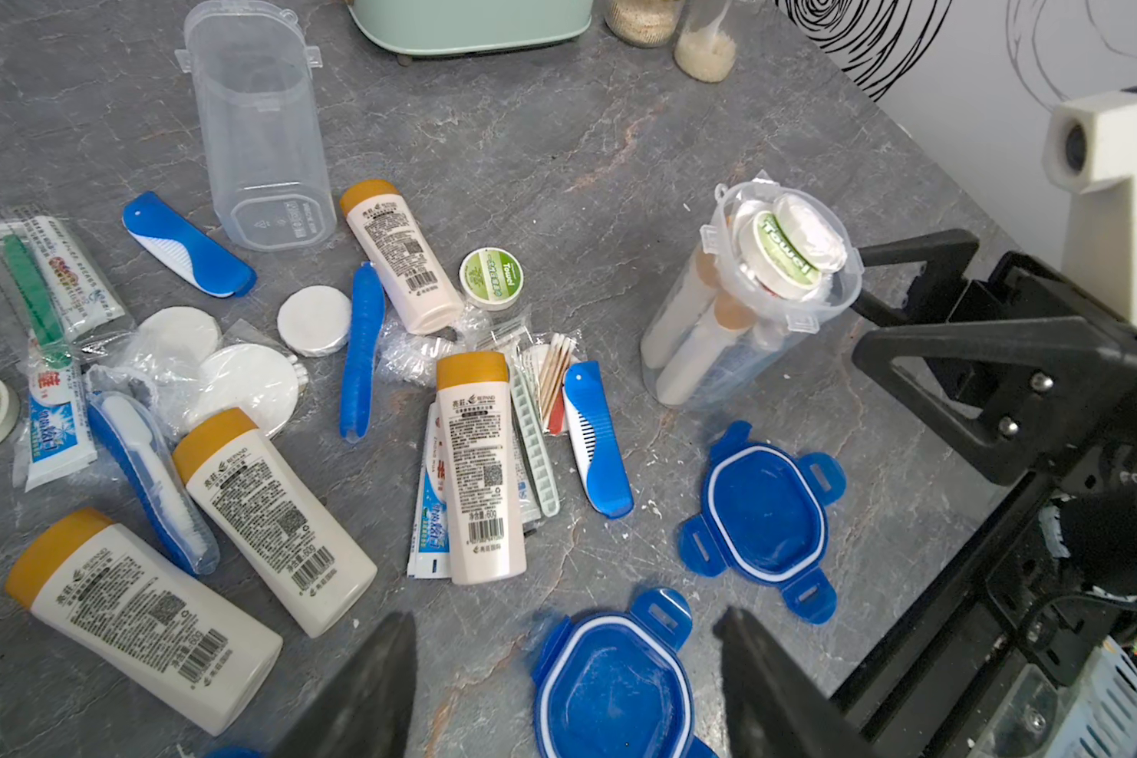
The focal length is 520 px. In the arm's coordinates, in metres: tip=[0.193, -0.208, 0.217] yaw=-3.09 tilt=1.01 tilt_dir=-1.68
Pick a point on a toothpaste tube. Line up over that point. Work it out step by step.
Toothpaste tube: at (60, 439)
Going straight down, the gripper lands at: (466, 647)
Offset right in the picture ≈ -0.209 m
Offset up in the picture ≈ 0.084 m
Picture right, in the arm's axes = (cos(yaw), sin(yaw)) = (cos(-3.09), sin(-3.09)) = (-0.999, -0.052)
Picture up, in the arm's axes = (-sin(yaw), cos(yaw)) = (0.052, -0.999)
Move = offset right × picture right + offset up × picture up = -0.209 × (-0.999, -0.052) + 0.084 × (0.052, -0.999) = (0.213, -0.073) m
Target = tip + move = (0.193, -0.208) + (0.213, -0.073) = (0.406, -0.281) m
Distance to move = √(0.213² + (-0.073)²) = 0.225 m
Lined up already (within 0.02 m)? 0.225 ≥ 0.02, so no
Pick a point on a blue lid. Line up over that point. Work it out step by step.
Blue lid: at (761, 532)
Going straight down, the gripper lands at: (466, 647)
Offset right in the picture ≈ 0.182 m
Offset up in the picture ≈ 0.062 m
Picture right, in the arm's axes = (cos(yaw), sin(yaw)) = (cos(-3.09), sin(-3.09)) = (-0.999, -0.052)
Picture up, in the arm's axes = (-sin(yaw), cos(yaw)) = (0.052, -0.999)
Move = offset right × picture right + offset up × picture up = 0.182 × (-0.999, -0.052) + 0.062 × (0.052, -0.999) = (-0.179, -0.071) m
Target = tip + move = (0.193, -0.208) + (-0.179, -0.071) = (0.014, -0.279) m
Distance to move = √((-0.179)² + (-0.071)²) = 0.193 m
Lined up already (within 0.02 m)? 0.193 ≥ 0.02, so no
